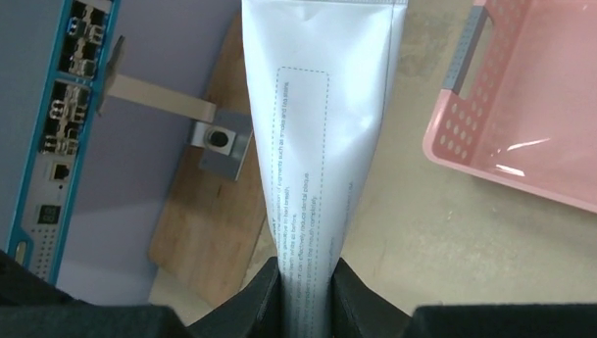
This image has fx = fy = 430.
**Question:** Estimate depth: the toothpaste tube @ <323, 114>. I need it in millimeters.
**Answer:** 117 mm.

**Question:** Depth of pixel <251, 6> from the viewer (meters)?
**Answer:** 0.120 m.

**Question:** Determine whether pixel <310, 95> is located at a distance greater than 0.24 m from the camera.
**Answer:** No.

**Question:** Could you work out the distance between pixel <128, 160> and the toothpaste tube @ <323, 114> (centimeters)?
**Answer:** 61.8 cm.

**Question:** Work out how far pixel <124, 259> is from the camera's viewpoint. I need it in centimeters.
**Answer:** 70.0 cm.

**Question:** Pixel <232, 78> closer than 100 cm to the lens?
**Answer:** Yes.

